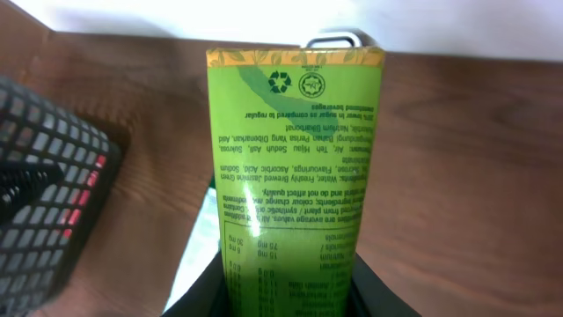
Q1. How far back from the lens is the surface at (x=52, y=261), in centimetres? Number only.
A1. 47.7

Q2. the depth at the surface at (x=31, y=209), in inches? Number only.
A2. 16.4

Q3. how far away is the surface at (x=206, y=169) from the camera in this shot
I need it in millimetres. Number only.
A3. 513

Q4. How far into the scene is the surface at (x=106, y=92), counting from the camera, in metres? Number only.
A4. 0.641

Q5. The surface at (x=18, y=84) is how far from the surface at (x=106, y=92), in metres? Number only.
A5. 0.254

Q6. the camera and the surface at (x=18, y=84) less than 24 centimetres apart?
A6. no

